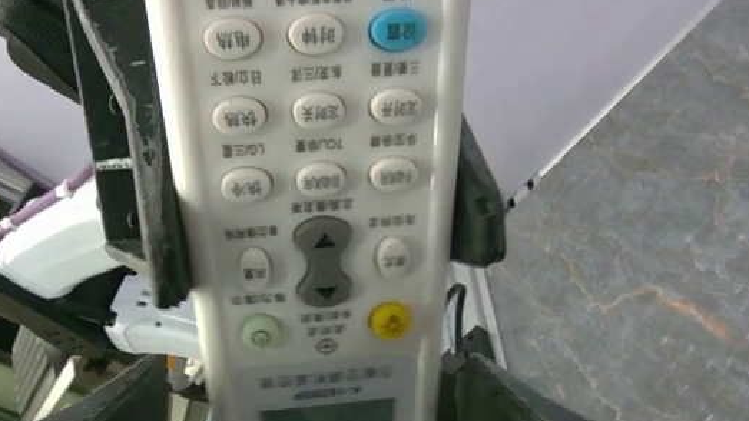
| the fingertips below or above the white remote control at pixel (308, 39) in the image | Below. |
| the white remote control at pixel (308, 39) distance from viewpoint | 4 inches. |
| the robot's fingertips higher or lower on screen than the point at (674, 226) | Lower. |
